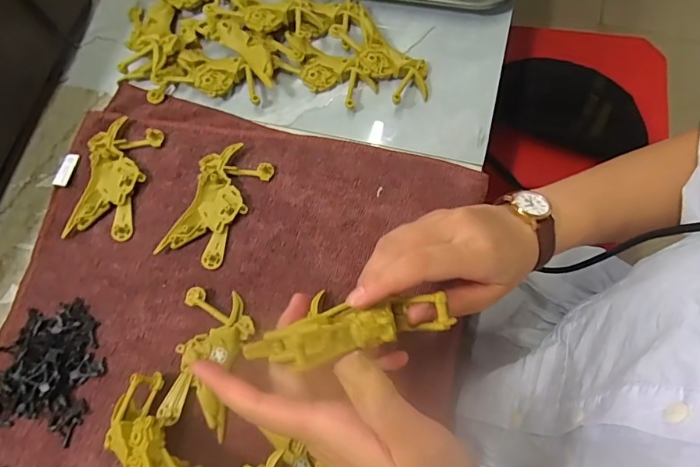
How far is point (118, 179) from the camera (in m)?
0.36
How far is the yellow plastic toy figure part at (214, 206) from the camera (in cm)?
35.6
